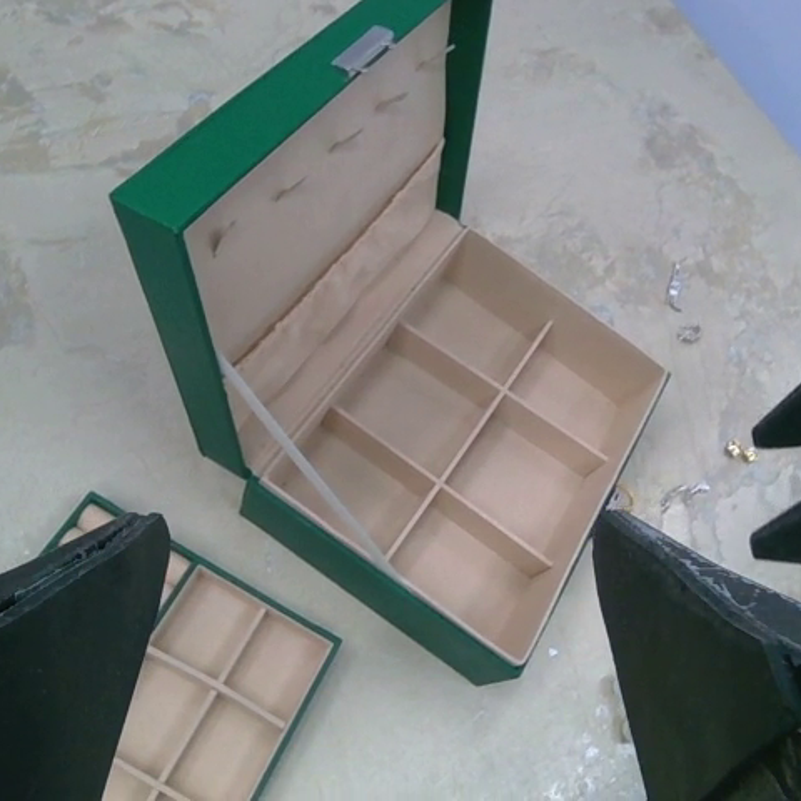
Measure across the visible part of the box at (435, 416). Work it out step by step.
True size ≈ 29.2 cm
Edges: (269, 73), (540, 631)
Size in the image = √((540 - 269)² + (631 - 73)²) = 620 px
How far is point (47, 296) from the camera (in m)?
0.436
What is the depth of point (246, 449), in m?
0.349
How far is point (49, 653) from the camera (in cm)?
10.0
